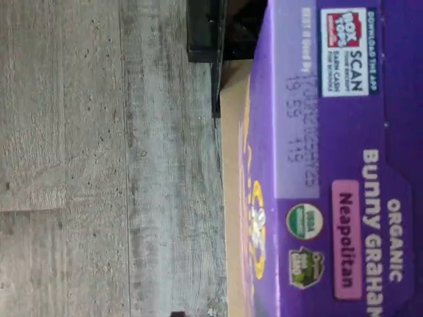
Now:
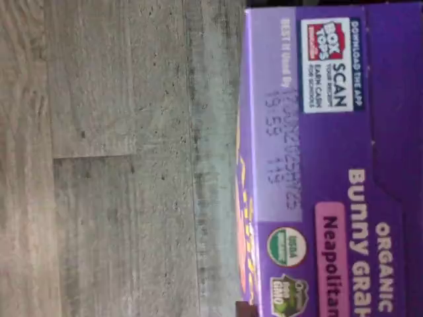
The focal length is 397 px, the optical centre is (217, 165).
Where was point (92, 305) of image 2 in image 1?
out of view
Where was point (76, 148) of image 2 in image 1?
[1, 202]
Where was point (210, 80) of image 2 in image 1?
[150, 126]
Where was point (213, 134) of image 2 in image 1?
[153, 184]
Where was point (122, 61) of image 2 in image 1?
[54, 105]
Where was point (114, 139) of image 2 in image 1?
[41, 191]
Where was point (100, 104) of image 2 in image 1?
[27, 152]
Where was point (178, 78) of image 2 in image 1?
[115, 123]
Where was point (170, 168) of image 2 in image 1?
[104, 223]
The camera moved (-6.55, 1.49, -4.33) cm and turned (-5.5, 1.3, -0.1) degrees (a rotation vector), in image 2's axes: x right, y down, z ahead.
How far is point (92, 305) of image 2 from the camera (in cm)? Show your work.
In image 1: out of view, so can't triangulate
Depth ~ 41.6 cm
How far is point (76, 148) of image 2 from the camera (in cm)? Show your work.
In image 1: (1, 202)
Lens distortion: small
With the camera's turn undone = (1, 202) rotated by (5.5, -1.3, 0.1) degrees = (-10, 164)
Disparity in x = -10 - 76 = -86 px
Pixels from centre = -10 - 217 = -227 px
Depth = (focal length * move right - pixels from centre * move ahead) / disparity = (397 * (-6.55) - (-227) * (-4.33)) / (-86) = (-2600.35 - 982.91) / (-86) = -3583.26 / (-86) = 41.7 cm
